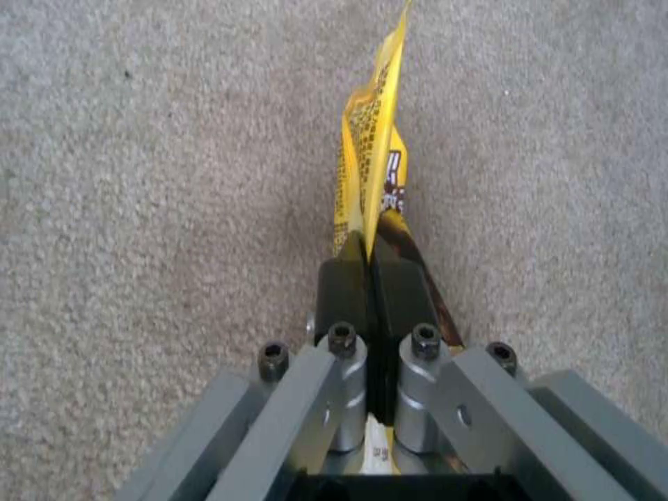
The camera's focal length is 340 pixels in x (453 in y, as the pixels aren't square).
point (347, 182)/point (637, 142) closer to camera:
Point (347, 182)
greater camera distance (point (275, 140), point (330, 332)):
Point (275, 140)
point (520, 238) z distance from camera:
170 mm
